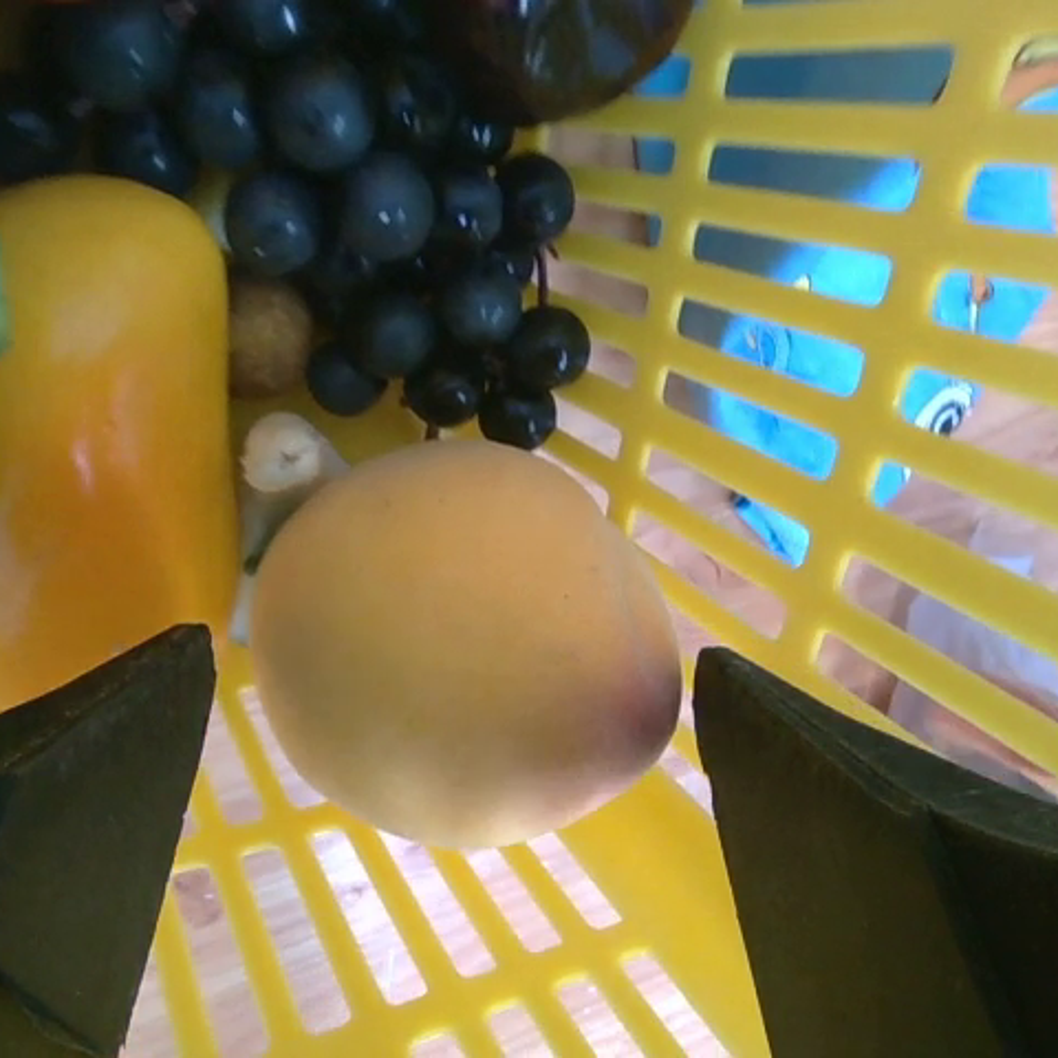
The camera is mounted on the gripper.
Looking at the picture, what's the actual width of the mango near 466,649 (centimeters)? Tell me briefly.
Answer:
About 7.1 centimetres across.
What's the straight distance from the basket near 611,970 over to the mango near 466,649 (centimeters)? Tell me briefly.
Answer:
About 8.0 centimetres, straight-line.
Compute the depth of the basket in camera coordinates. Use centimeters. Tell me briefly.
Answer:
16.6 centimetres, roughly.
